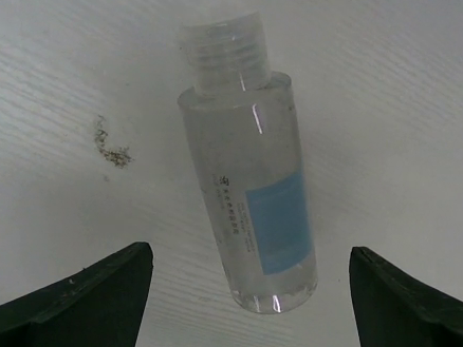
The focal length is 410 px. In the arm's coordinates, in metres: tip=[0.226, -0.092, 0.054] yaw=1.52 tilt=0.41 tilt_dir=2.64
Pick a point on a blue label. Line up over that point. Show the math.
Blue label: pixel (278, 207)
Going straight down, the gripper lands at: (246, 245)
Offset right in the image ≈ 0.012 m
Offset up in the image ≈ 0.015 m
Image right, in the arm's axes = (cos(yaw), sin(yaw)) = (cos(1.52), sin(1.52)) = (0.051, 0.999)
Image up, in the arm's axes = (-sin(yaw), cos(yaw)) = (-0.999, 0.051)
Move = offset right × image right + offset up × image up = 0.012 × (0.051, 0.999) + 0.015 × (-0.999, 0.051) = (-0.014, 0.013) m
Goal = tip + move = (0.226, -0.092) + (-0.014, 0.013) = (0.212, -0.079) m
Distance to move = √((-0.014)² + 0.013²) = 0.019 m
Lined up before the move (within 0.02 m)? 0.019 < 0.02, so yes
